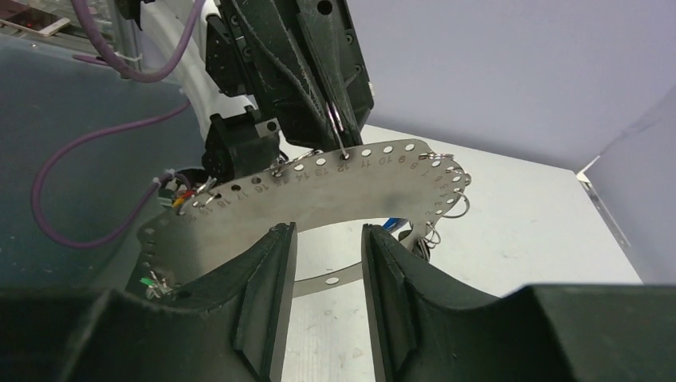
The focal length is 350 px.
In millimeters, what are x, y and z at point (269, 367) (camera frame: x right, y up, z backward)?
(-19, -50, -98)

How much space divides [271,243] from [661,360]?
0.325 feet

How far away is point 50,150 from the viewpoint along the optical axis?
49.6cm

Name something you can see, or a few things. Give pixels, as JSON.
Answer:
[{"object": "split ring", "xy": [336, 119]}, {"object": "keyring", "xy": [345, 156]}]

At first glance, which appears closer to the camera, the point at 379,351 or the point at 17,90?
the point at 379,351

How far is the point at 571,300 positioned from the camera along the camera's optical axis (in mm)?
33

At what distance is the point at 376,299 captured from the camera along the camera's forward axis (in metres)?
0.114

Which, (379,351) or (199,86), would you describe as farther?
(199,86)

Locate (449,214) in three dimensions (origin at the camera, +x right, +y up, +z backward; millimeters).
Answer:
(204, -43, -621)

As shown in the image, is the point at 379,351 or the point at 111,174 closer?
the point at 379,351

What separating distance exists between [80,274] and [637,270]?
0.926m

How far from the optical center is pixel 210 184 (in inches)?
18.82

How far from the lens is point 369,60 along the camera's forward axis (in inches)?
25.83

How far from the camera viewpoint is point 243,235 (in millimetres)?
167

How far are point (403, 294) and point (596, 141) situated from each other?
0.924 metres

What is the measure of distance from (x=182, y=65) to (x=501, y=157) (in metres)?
0.682

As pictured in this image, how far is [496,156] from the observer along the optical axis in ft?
2.579

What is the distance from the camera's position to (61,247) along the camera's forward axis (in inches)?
16.11
